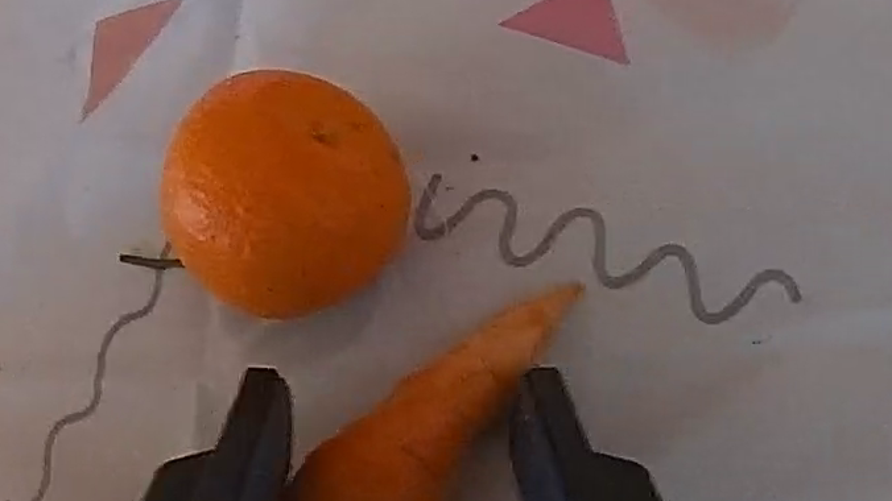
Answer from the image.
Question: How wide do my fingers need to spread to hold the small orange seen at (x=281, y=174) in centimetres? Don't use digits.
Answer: four centimetres

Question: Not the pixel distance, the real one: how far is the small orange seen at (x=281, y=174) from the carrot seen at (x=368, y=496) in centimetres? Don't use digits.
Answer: five centimetres

